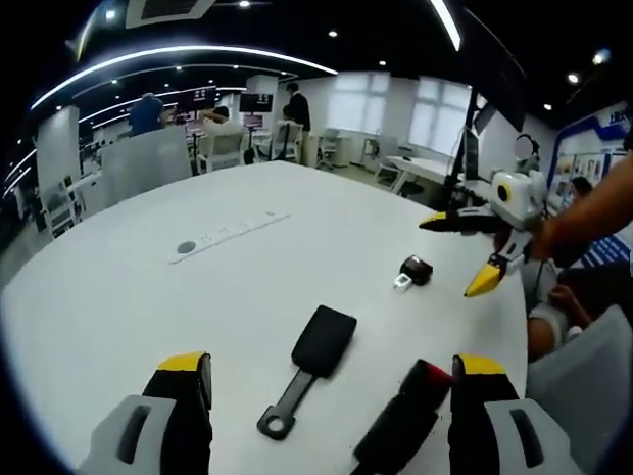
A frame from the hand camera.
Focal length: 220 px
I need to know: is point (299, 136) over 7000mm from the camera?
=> no
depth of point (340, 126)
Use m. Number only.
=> 4.42
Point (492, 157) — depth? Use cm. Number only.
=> 249
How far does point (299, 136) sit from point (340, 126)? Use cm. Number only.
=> 206
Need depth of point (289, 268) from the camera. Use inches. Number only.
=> 13
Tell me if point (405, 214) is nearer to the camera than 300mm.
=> no
